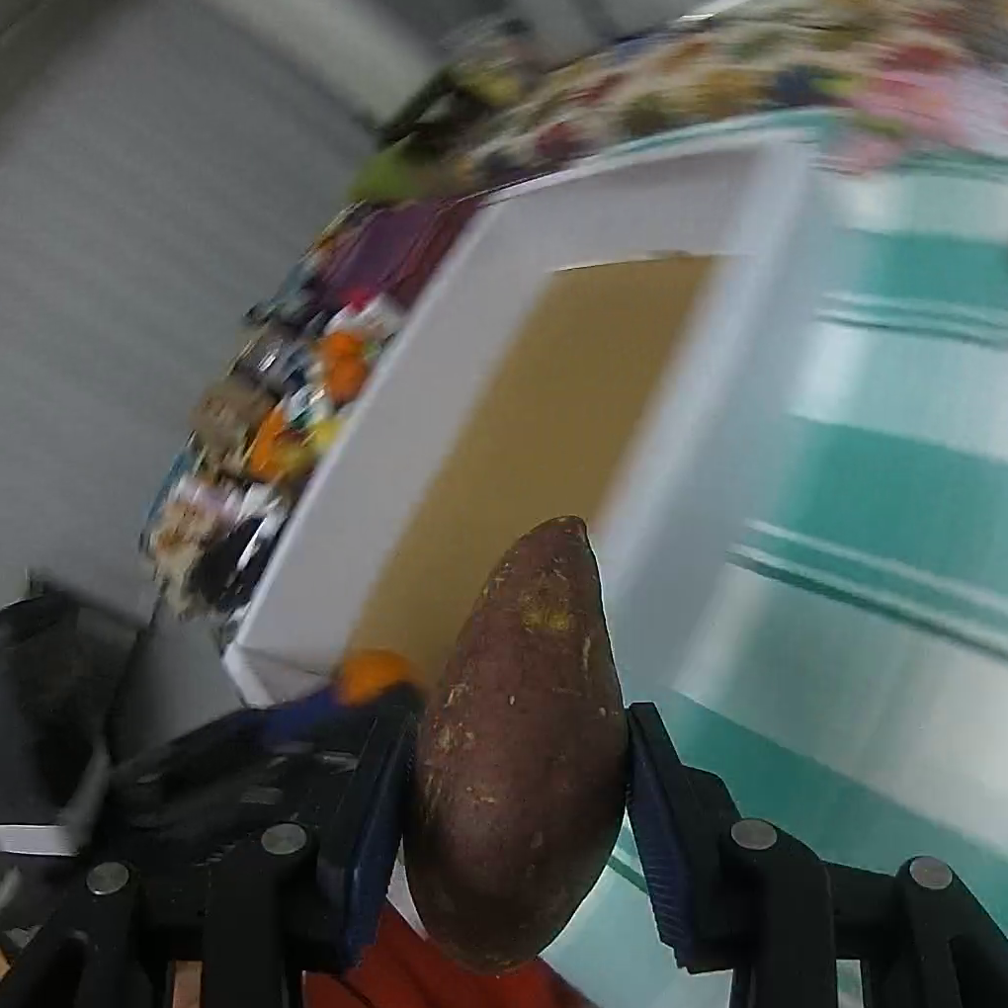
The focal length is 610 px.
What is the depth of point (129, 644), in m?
2.681
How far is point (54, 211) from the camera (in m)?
1.765
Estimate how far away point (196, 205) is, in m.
2.167
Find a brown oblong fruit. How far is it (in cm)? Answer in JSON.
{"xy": [517, 784], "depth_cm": 9.3}
